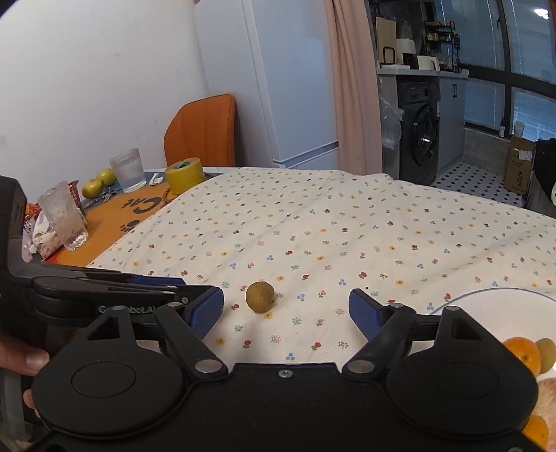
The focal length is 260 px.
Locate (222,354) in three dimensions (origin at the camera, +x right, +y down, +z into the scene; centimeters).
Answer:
(-5.2, 10.2, 19.2)

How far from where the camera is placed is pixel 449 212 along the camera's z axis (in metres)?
0.300

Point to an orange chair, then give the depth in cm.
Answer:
[203, 130], 107.5 cm

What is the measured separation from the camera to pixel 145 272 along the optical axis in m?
0.295

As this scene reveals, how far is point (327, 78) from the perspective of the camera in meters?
0.947

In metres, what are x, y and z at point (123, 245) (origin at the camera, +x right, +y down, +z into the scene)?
(-0.255, 0.024, 0.350)

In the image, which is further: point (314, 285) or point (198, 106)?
point (198, 106)

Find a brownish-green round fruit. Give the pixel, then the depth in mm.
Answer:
[260,296], 217 mm

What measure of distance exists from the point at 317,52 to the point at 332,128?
34.8 cm

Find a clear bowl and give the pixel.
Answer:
[493,299]

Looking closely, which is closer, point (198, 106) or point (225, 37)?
point (225, 37)

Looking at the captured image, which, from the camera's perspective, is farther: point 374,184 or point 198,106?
point 198,106

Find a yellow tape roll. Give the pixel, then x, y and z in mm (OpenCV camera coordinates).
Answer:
(185, 175), at (-199, -110, 480)

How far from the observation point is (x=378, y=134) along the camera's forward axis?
3.705ft

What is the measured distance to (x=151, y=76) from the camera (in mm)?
993

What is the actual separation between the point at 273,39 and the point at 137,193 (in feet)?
2.313

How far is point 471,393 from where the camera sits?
38mm

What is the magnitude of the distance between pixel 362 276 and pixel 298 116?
864 millimetres

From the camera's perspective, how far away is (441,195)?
0.336 m

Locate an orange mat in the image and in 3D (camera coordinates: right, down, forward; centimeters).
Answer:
[115,217], at (-36.8, -2.7, 47.1)

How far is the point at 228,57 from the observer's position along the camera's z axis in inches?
35.19

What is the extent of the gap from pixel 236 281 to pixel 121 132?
3.924ft
